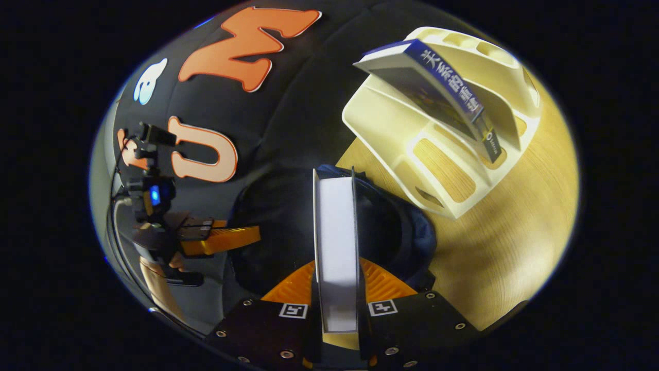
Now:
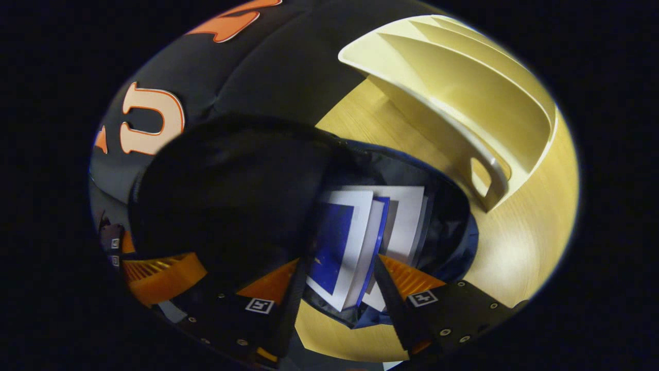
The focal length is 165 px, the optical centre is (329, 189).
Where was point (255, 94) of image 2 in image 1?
[292, 136]
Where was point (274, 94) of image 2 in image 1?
[306, 135]
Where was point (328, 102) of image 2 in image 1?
[349, 137]
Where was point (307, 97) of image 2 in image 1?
[332, 136]
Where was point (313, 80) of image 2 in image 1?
[334, 122]
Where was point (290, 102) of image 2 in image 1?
[319, 140]
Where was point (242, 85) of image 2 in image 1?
[281, 130]
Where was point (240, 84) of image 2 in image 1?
[279, 129]
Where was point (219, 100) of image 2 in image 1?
[264, 141]
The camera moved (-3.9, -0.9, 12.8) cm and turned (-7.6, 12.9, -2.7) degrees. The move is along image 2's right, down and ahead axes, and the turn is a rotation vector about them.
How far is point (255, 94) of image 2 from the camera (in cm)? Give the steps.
In image 1: (292, 136)
Lens distortion: too large to triangulate
Depth by eye ≈ 29.1 cm
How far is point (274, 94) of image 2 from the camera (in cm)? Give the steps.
In image 1: (306, 135)
Lens distortion: too large to triangulate
Depth by eye ≈ 31.3 cm
